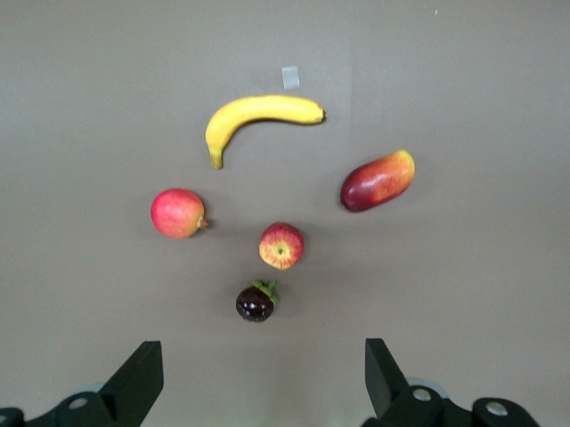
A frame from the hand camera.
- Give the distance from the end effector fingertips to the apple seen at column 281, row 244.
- 34.8 centimeters
